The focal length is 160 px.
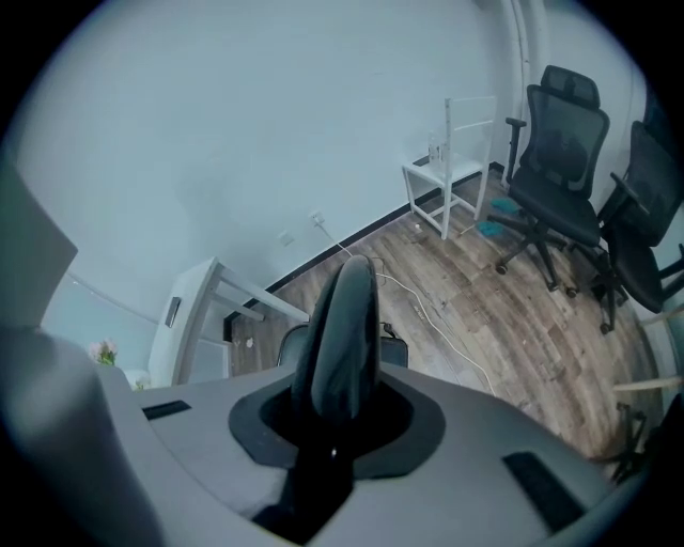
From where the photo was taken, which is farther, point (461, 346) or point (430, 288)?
point (430, 288)

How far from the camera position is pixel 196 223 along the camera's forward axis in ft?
2.512

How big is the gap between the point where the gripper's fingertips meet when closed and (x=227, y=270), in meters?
0.717

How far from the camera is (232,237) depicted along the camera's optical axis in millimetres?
935

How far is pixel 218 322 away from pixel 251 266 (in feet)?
2.693

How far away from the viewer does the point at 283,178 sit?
31.54 inches

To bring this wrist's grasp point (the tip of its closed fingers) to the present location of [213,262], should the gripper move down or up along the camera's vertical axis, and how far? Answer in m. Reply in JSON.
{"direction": "up", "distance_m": 0.118}

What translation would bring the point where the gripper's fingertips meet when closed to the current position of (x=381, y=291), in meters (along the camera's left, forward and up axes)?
(-0.270, 0.936, -0.031)

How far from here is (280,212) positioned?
0.943 m

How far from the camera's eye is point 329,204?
3.351ft

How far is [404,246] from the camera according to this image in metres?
1.130

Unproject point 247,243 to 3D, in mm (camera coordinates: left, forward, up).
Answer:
(646, 1007, 244)

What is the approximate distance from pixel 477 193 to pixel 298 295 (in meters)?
1.805

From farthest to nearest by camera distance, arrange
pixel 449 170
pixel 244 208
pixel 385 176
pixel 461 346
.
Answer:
pixel 385 176
pixel 244 208
pixel 461 346
pixel 449 170

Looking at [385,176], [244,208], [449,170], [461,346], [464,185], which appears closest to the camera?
[449,170]

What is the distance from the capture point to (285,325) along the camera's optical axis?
1220mm

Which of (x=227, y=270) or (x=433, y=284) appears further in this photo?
(x=433, y=284)

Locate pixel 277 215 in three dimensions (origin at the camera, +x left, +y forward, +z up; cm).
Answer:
(40.7, 95.1, 40.4)

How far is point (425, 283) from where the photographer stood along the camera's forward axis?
37.17 inches

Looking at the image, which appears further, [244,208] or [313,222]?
[313,222]

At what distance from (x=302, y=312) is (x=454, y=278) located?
3.357 feet

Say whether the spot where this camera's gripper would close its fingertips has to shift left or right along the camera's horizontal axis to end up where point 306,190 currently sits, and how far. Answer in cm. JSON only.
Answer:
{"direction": "left", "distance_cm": 20.6}

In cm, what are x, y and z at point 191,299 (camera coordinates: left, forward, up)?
(56.6, 47.9, -8.1)

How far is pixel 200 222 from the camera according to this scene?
77.5 cm

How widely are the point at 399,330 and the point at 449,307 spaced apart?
32.6cm

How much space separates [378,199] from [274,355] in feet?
4.688

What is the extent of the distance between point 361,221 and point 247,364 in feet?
5.055
